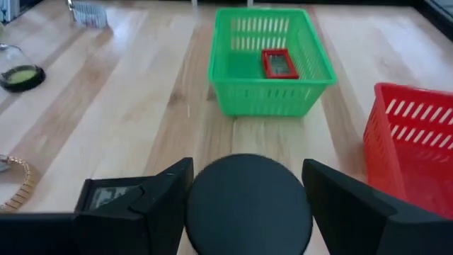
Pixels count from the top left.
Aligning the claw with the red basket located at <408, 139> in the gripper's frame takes 159 mm to the right and 28 mm down.
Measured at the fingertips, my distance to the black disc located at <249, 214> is 32 mm.
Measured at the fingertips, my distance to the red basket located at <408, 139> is 190 mm.
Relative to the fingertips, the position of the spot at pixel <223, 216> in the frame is lower.
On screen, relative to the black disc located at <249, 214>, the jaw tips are higher.
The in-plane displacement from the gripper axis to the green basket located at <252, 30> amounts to 24 mm to the right and 71 mm up.
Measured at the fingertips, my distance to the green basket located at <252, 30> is 255 mm.
